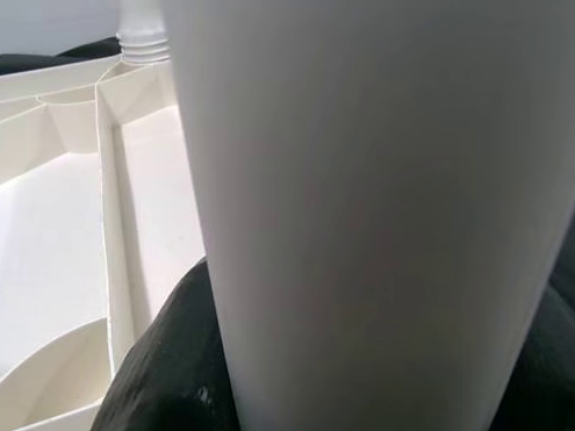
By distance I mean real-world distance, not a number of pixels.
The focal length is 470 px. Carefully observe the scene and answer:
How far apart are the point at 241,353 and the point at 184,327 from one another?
1.1 centimetres

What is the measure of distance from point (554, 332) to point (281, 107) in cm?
4.5

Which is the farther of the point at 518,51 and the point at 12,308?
the point at 12,308

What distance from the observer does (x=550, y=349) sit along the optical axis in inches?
2.25

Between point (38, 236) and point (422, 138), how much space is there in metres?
0.250

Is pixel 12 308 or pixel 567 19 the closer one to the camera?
pixel 567 19

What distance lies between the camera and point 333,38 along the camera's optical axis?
0.133ft

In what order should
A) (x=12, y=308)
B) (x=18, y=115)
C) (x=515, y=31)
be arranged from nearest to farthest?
1. (x=515, y=31)
2. (x=12, y=308)
3. (x=18, y=115)

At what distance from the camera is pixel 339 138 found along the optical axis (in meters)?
0.045

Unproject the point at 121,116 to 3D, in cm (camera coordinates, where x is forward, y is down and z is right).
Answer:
(33.7, -7.0, -11.8)

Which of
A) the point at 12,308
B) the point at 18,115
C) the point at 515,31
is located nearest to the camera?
the point at 515,31

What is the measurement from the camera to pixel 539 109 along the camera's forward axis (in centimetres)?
4.3

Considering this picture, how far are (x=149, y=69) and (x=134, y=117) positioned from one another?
0.122 feet

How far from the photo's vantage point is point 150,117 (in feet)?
1.134

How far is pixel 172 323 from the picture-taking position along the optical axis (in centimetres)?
6.5

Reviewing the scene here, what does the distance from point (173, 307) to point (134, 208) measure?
0.191 m

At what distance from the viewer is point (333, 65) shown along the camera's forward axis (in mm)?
42

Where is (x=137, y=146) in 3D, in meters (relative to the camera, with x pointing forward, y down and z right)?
(0.310, -0.045, -0.098)

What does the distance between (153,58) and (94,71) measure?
4.3 centimetres

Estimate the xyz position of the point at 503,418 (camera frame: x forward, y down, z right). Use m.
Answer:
(0.059, 0.026, 0.027)

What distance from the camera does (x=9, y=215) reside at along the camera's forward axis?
269 mm

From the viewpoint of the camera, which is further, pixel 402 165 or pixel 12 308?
pixel 12 308

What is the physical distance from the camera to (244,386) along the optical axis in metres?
0.059
